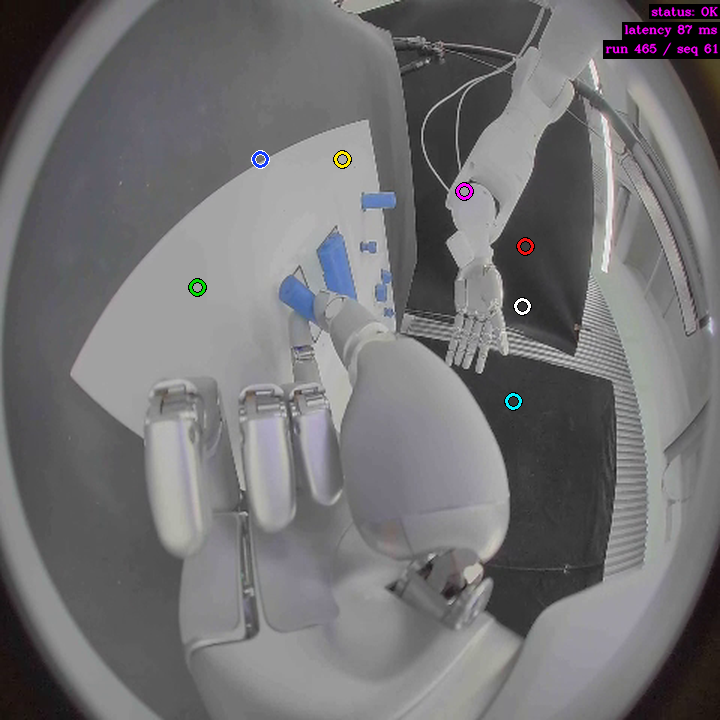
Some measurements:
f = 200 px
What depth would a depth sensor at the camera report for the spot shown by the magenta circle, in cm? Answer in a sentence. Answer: I'd estimate 26.4 cm.
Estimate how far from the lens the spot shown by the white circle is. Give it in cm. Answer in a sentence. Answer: The depth is 80.6 cm.
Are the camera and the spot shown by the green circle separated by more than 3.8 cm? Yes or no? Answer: Yes.
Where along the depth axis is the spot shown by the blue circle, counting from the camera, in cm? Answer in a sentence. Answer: The camera is 10.5 cm from the spot shown by the blue circle.
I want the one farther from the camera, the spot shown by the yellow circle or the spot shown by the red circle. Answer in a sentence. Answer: The spot shown by the red circle lies farther out.
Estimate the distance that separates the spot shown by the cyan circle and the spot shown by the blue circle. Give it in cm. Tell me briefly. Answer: 111.6 cm or so.
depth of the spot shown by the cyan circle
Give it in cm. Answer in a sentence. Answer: The spot shown by the cyan circle sits about 78.7 cm away.
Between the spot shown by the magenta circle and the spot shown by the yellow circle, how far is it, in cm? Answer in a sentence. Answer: The distance is about 21.6 cm.
